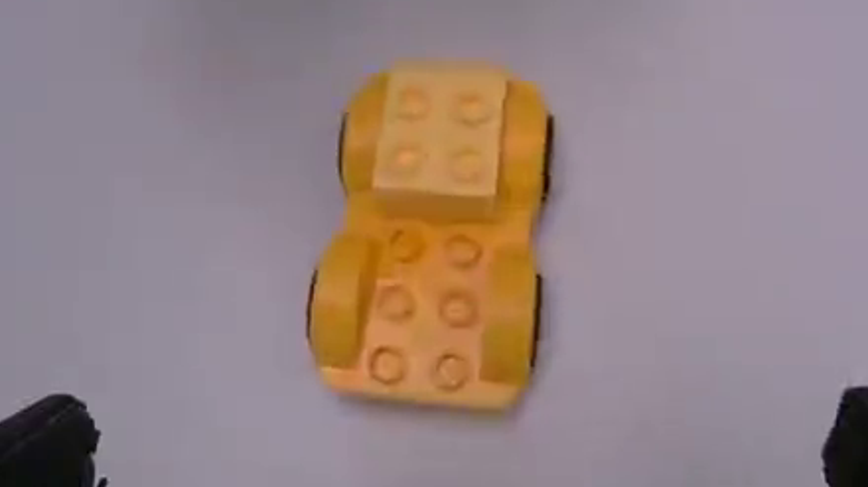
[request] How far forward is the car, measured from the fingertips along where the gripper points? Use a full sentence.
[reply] Ignoring sideways offset, the car is ahead of the fingertips along the approach axis by 4 inches.
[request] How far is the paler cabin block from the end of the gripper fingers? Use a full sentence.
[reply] The separation between the fingertips and the paler cabin block measures 5 inches.
